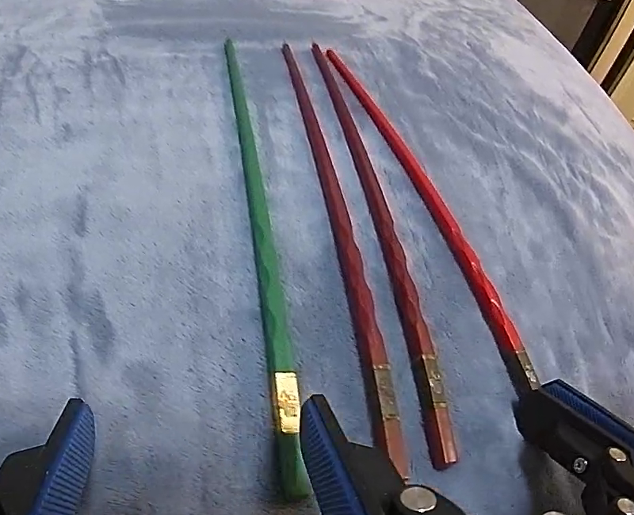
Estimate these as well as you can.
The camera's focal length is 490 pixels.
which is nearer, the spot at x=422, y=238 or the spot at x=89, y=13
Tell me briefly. Going with the spot at x=422, y=238.
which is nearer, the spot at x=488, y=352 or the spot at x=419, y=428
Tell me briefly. Going with the spot at x=419, y=428.
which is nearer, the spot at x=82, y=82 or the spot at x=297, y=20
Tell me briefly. Going with the spot at x=82, y=82.
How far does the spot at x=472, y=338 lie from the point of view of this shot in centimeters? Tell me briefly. I'd say 18.5 centimeters.
